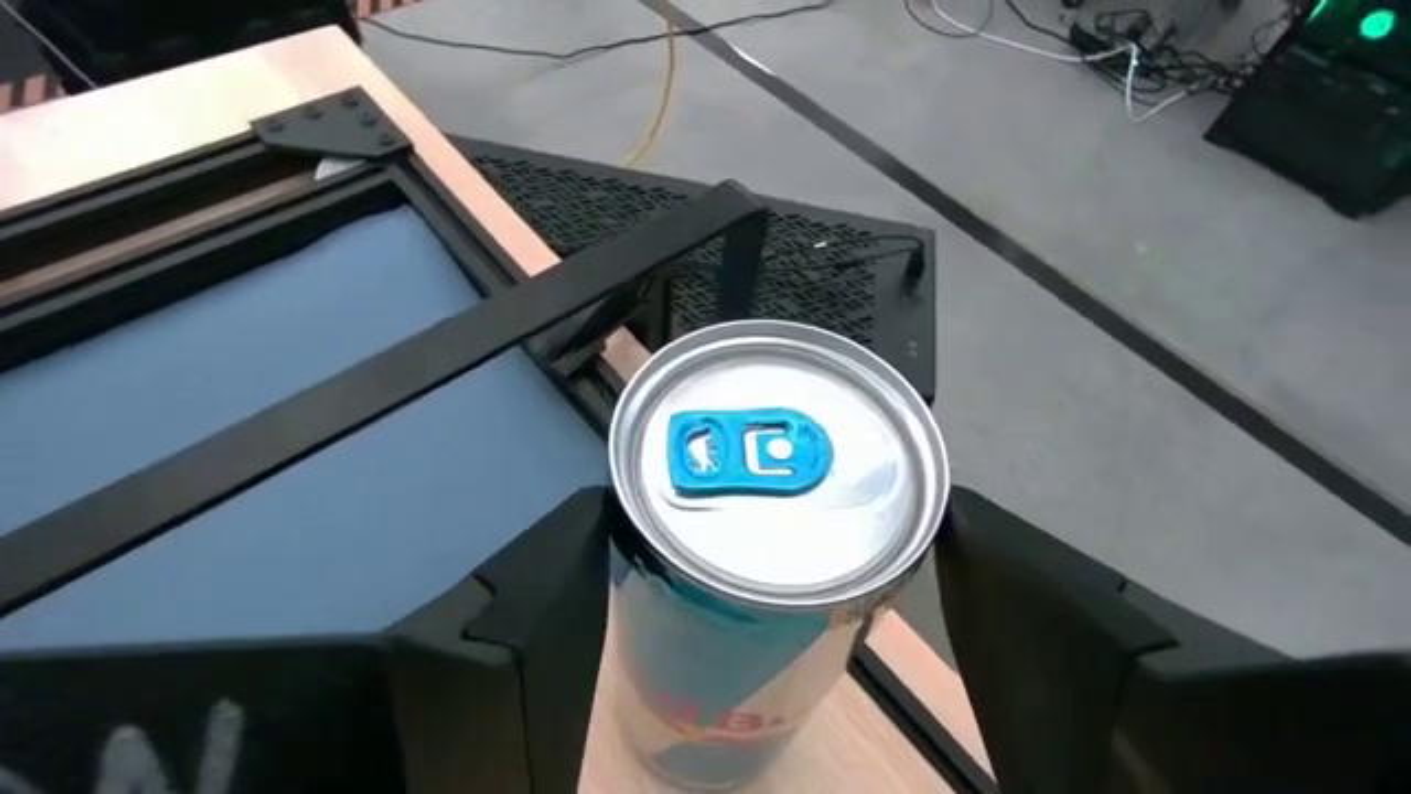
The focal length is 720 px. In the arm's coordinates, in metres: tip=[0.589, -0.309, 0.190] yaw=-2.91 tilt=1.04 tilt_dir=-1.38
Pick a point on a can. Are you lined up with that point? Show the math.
Can: at (770, 519)
Where the gripper would land if it went straight down: (783, 522)
Error right in the image ≈ -0.004 m
Error up in the image ≈ -0.005 m
Image right, in the arm's axes = (cos(yaw), sin(yaw)) = (cos(-2.91), sin(-2.91)) = (-0.973, -0.230)
Image up, in the arm's axes = (-sin(yaw), cos(yaw)) = (0.230, -0.973)
Move = error right · image right + error up · image up = -0.004 · (-0.973, -0.230) + (-0.005) · (0.230, -0.973) = (0.003, 0.006) m
New position = tip + move = (0.589, -0.309) + (0.003, 0.006) = (0.592, -0.303) m
Distance to move = √(0.003² + 0.006²) = 0.007 m
Lined up (within 0.02 m)? 0.007 < 0.02, so yes
